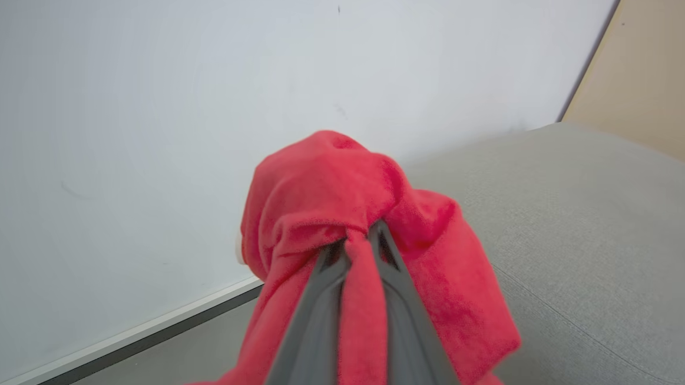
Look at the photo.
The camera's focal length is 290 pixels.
depth of pixel (373, 262) = 0.081 m
distance between pixel (165, 342) and pixel (118, 144) = 0.433 m
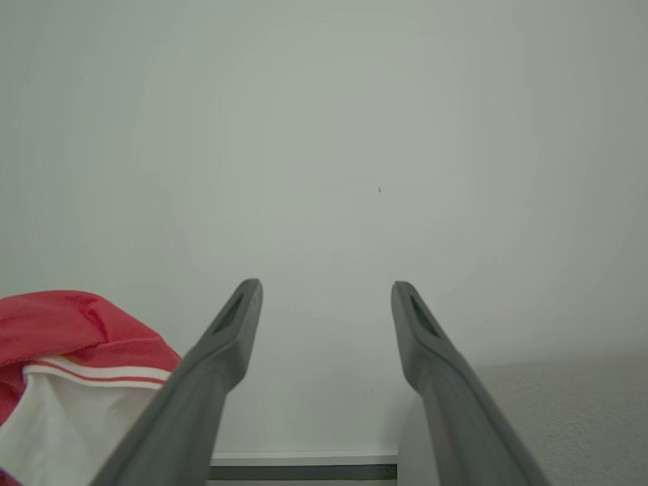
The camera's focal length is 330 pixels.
depth of pixel (161, 61) = 0.552 m
distance between pixel (48, 383) and pixel (596, 202) = 0.708 m
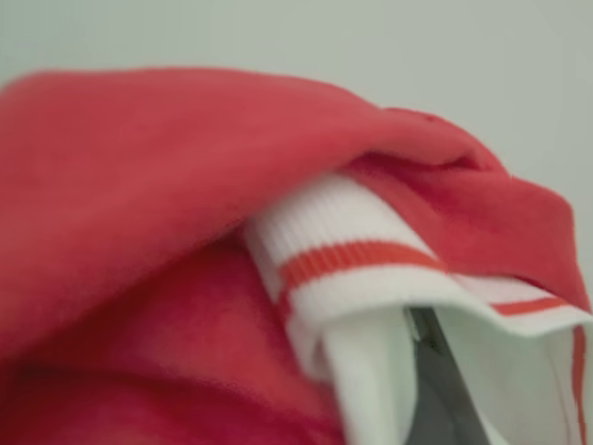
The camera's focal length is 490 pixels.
depth of pixel (468, 100) = 0.351 m
distance between pixel (105, 49) and pixel (432, 53) = 0.211 m
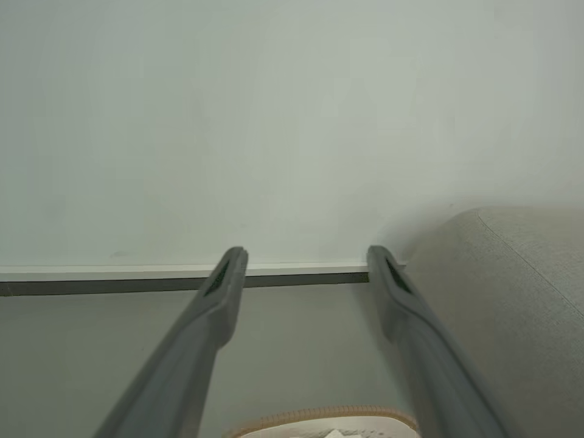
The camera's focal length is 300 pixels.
depth of pixel (556, 268) = 0.399 m
distance between pixel (556, 71) and pixel (518, 286) = 0.420 m
